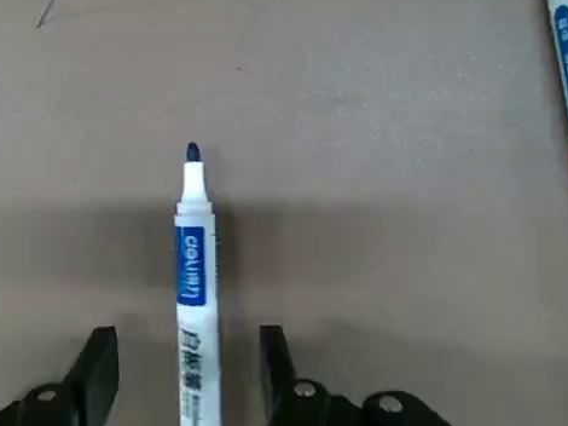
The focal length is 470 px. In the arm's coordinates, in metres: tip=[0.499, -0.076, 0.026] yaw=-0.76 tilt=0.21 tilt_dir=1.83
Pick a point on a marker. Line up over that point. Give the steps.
Marker: pixel (196, 286)
Where the gripper would land: (191, 344)
Error right in the image ≈ 0.003 m
Error up in the image ≈ 0.019 m
Image right, in the arm's axes = (cos(yaw), sin(yaw)) = (cos(-0.76), sin(-0.76)) = (0.725, -0.689)
Image up, in the arm's axes = (-sin(yaw), cos(yaw)) = (0.689, 0.725)
Move = error right × image right + error up × image up = 0.003 × (0.725, -0.689) + 0.019 × (0.689, 0.725) = (0.015, 0.012) m
Goal = tip + move = (0.499, -0.076) + (0.015, 0.012) = (0.514, -0.064) m
Length of the move = √(0.015² + 0.012²) = 0.019 m
Lined up already (within 0.02 m)? 0.019 < 0.02, so yes
